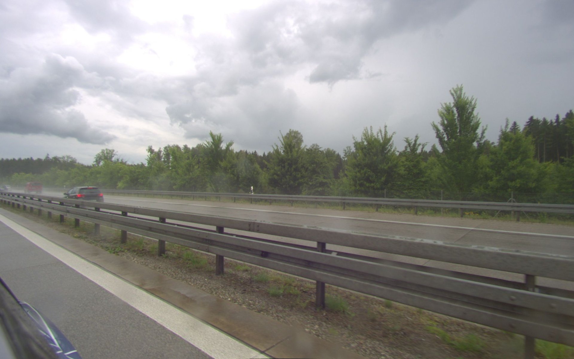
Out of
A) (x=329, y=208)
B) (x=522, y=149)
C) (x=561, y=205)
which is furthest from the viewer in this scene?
(x=329, y=208)

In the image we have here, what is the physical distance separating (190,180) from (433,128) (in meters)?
25.2

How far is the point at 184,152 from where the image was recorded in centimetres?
3758

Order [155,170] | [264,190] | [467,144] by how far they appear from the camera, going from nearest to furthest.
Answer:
[467,144], [264,190], [155,170]

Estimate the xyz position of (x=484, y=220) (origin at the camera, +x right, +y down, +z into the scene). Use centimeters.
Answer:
(842, 172, 1244)

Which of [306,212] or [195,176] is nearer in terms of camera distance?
[306,212]

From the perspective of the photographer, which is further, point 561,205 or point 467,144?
point 467,144

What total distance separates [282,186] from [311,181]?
242 cm

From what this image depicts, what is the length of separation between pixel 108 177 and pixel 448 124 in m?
52.1

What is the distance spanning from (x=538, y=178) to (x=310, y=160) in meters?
14.0

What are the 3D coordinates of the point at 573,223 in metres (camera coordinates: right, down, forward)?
(11.52, 1.71, 11.81)

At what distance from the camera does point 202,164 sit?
32.9m

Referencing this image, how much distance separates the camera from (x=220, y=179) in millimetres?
29367

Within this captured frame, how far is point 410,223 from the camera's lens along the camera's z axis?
11.9 metres

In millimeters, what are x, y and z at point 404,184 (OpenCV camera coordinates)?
(7544, 333, 18437)

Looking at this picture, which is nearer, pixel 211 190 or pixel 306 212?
pixel 306 212

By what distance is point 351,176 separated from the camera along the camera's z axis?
1966 cm

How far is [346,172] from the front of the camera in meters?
19.5

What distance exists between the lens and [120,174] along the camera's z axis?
4556 centimetres

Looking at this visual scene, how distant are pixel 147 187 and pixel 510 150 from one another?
38942 millimetres

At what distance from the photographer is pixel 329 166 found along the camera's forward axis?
2331 cm

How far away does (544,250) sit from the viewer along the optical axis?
2.26 metres

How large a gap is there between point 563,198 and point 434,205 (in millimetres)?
6074
